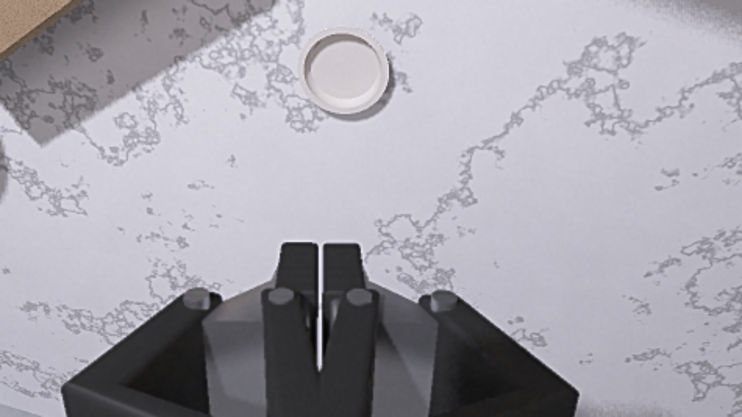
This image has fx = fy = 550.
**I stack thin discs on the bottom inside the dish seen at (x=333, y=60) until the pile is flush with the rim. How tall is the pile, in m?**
approx. 0.008 metres

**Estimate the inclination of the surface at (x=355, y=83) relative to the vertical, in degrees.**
approx. 90°

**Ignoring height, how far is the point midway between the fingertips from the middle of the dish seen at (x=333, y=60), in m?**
approx. 0.076 metres

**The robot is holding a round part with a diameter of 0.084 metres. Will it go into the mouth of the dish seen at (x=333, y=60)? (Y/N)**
N

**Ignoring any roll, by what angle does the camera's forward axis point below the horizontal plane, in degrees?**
approx. 53°

